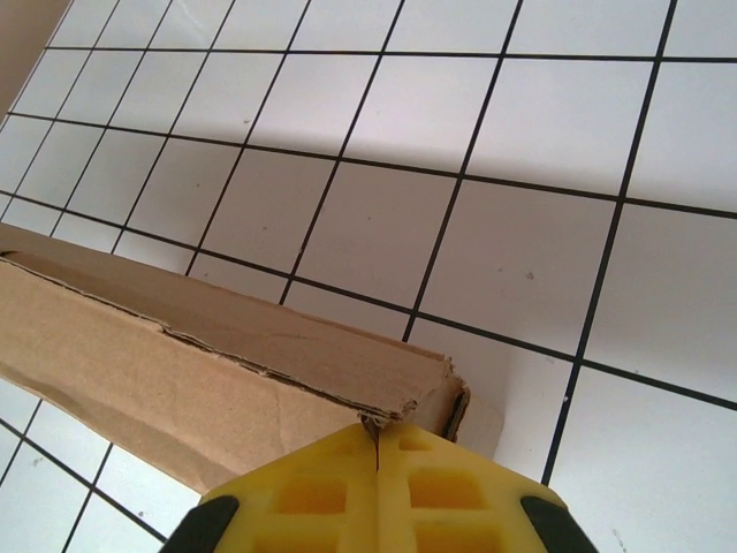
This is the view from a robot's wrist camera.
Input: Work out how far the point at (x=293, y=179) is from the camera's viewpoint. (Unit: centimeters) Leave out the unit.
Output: 36.6
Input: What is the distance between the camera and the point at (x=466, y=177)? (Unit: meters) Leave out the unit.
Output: 0.310
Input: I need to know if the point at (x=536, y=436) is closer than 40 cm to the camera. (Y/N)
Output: Y
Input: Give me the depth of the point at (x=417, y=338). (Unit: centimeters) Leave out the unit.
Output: 28.8
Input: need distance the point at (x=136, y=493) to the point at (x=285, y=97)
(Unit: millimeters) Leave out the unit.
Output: 338
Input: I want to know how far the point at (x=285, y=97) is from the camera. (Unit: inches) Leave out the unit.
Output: 15.7
